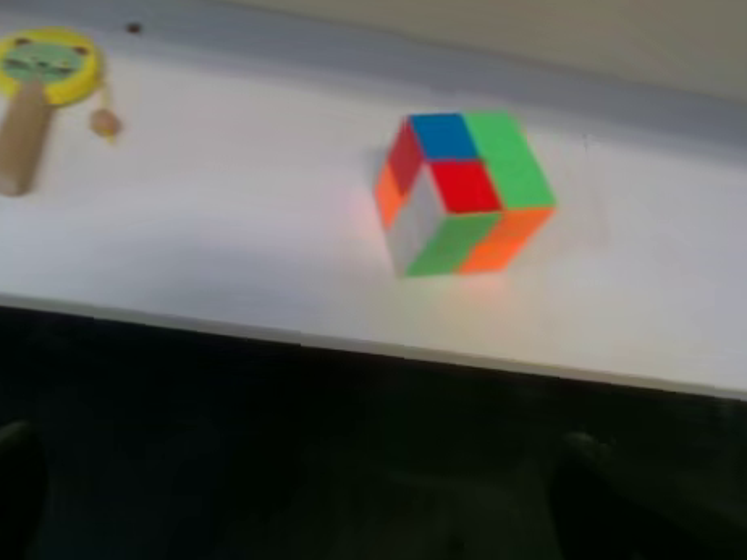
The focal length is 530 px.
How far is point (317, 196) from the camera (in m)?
0.253
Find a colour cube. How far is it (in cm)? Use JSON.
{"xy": [463, 196], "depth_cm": 19.9}
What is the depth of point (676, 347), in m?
0.247
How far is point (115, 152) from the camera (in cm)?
24.6
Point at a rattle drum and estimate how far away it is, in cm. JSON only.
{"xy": [26, 97], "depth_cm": 23.9}
